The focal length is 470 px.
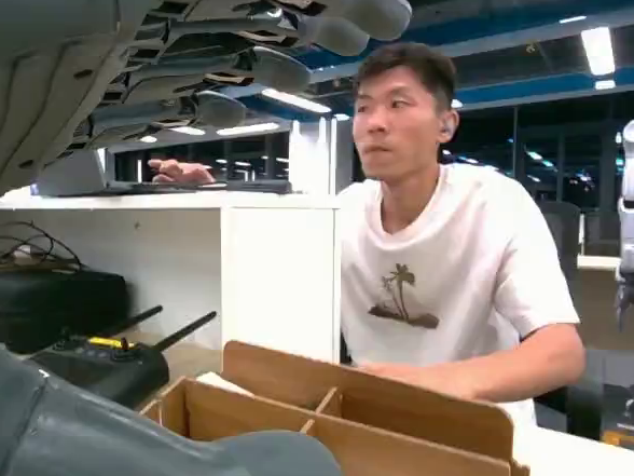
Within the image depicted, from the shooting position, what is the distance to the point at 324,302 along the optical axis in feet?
1.855

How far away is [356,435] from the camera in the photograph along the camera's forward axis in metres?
0.235

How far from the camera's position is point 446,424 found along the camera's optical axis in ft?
0.776

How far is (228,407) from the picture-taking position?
281 mm

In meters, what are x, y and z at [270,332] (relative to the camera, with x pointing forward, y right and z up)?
(0.501, -0.051, -0.103)

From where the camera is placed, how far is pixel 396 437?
22.5 centimetres

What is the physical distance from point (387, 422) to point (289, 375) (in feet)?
0.224

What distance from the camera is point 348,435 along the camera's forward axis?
0.779 feet

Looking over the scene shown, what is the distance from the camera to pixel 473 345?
29.97 inches

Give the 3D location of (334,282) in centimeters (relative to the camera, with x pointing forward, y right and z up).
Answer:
(58.4, 2.2, -5.6)

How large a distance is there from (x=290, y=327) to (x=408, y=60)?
43.6 centimetres

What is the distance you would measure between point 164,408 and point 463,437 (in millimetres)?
180

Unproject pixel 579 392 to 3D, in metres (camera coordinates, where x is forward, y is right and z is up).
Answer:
(0.751, 0.428, -0.252)

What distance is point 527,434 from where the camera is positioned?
452mm

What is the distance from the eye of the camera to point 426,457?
21.7cm

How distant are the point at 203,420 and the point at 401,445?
0.135m
